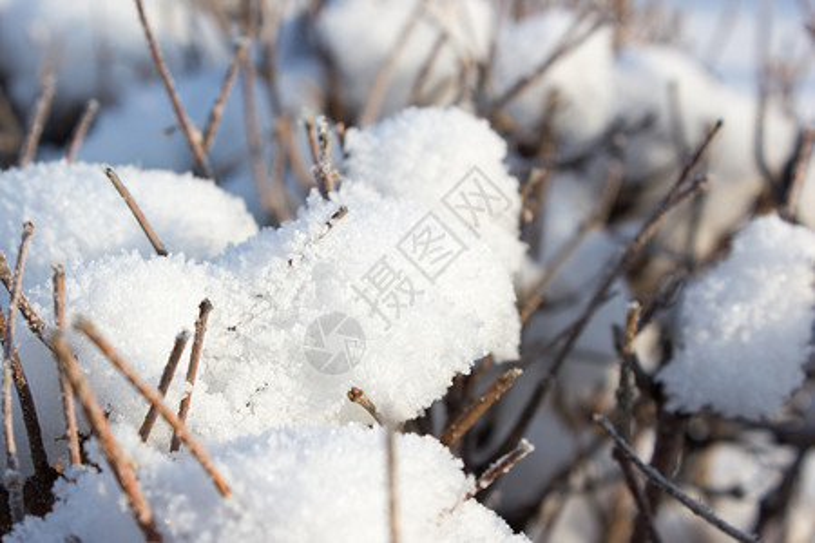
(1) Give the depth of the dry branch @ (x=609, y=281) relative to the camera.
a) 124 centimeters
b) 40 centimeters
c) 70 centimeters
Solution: b)
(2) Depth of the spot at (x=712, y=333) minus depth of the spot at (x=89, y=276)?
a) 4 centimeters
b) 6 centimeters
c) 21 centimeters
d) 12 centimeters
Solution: b)
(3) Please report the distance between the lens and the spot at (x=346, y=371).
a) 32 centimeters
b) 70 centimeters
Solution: a)
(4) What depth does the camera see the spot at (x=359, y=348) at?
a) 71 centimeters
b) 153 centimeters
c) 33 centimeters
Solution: c)
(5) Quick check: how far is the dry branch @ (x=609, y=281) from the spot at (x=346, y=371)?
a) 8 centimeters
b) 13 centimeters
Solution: b)
